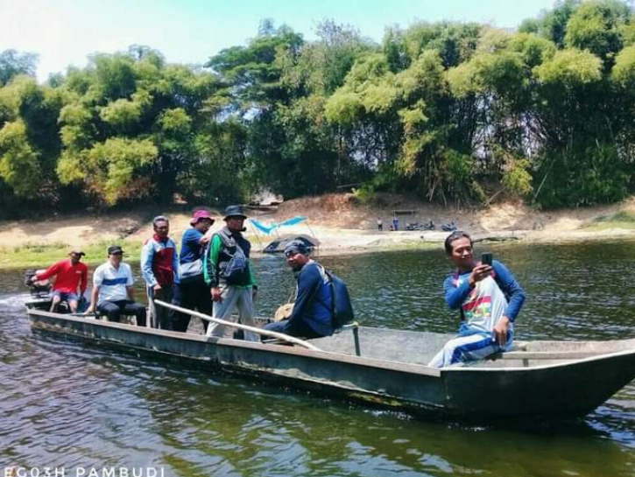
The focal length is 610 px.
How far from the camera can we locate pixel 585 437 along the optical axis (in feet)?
19.6

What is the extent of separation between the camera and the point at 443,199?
38125 millimetres

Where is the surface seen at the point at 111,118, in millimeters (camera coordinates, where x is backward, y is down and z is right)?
(-38562, -7543, -12938)

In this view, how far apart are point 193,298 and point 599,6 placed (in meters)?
33.3

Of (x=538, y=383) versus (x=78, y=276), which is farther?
(x=78, y=276)

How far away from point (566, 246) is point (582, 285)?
11.0 metres

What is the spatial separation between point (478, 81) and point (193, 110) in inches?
781

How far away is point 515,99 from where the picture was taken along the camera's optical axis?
36219mm

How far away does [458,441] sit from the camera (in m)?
6.06

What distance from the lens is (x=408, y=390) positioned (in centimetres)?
661

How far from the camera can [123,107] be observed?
38.7m

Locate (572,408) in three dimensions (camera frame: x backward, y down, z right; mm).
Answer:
(-6055, 1677, 2515)

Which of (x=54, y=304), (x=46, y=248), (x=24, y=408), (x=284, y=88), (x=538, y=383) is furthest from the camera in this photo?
(x=284, y=88)

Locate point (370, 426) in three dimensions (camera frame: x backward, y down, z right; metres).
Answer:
(-6.66, 2.04, 0.57)

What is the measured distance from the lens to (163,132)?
4038cm

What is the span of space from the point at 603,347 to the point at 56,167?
40.2m

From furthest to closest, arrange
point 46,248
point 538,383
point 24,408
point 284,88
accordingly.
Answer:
point 284,88 → point 46,248 → point 24,408 → point 538,383

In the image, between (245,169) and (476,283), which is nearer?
(476,283)

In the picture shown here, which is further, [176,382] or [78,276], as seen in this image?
[78,276]

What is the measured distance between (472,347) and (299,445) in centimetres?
204

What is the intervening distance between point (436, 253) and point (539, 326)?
14784mm

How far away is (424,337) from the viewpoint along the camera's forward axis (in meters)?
7.84

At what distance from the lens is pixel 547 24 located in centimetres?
3612
